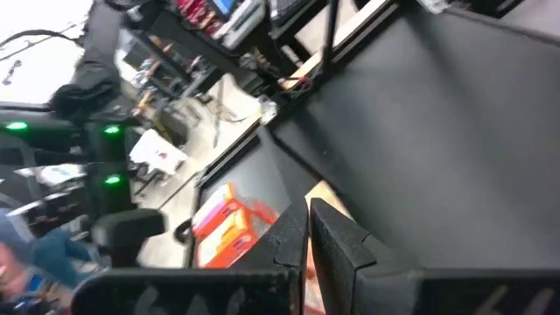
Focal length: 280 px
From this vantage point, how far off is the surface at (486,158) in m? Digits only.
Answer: 0.325
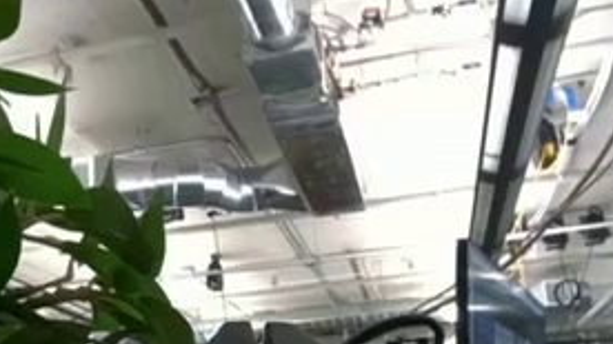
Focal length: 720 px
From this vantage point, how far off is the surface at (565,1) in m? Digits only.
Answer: 2.057
